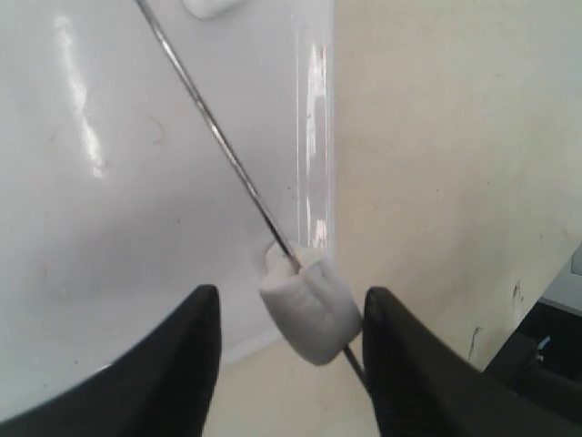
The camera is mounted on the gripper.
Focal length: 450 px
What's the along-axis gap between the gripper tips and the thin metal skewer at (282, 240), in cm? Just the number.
9.6
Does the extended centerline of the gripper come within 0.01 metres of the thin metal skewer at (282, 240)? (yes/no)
no
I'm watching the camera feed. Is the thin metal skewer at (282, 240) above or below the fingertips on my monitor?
above
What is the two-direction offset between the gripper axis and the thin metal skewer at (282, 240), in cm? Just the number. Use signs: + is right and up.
[-0.5, -2.4]
